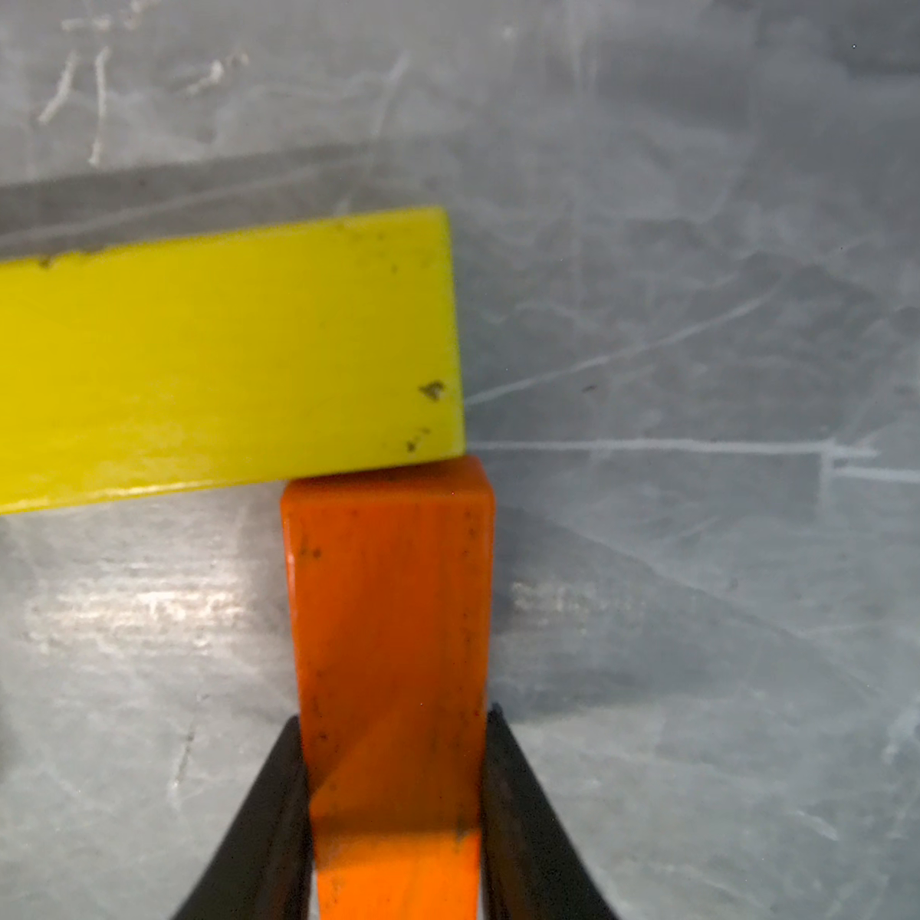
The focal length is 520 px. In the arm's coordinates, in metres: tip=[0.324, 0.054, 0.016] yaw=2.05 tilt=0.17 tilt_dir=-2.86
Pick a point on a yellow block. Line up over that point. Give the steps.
Yellow block: at (254, 356)
Where the gripper would land: (402, 744)
Offset right in the picture ≈ -0.020 m
Offset up in the picture ≈ 0.068 m
Picture right, in the arm's axes = (cos(yaw), sin(yaw)) = (cos(2.05), sin(2.05)) = (-0.461, 0.887)
Picture up, in the arm's axes = (-sin(yaw), cos(yaw)) = (-0.887, -0.461)
Move = offset right · picture right + offset up · picture up = -0.020 · (-0.461, 0.887) + 0.068 · (-0.887, -0.461) = (-0.051, -0.049) m
Target = tip + move = (0.324, 0.054) + (-0.051, -0.049) = (0.273, 0.005) m
Length of the move = √((-0.051)² + (-0.049)²) = 0.071 m
Already lined up (within 0.02 m)? 0.071 ≥ 0.02, so no
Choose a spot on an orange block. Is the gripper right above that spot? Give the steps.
Orange block: at (386, 534)
Where the gripper would land: (402, 744)
Offset right in the picture ≈ -0.003 m
Offset up in the picture ≈ 0.046 m
Picture right, in the arm's axes = (cos(yaw), sin(yaw)) = (cos(2.05), sin(2.05)) = (-0.461, 0.887)
Picture up, in the arm's axes = (-sin(yaw), cos(yaw)) = (-0.887, -0.461)
Move = offset right · picture right + offset up · picture up = -0.003 · (-0.461, 0.887) + 0.046 · (-0.887, -0.461) = (-0.039, -0.024) m
Target = tip + move = (0.324, 0.054) + (-0.039, -0.024) = (0.285, 0.030) m
Length of the move = √((-0.039)² + (-0.024)²) = 0.046 m
Lined up (within 0.02 m)? 0.046 ≥ 0.02, so no
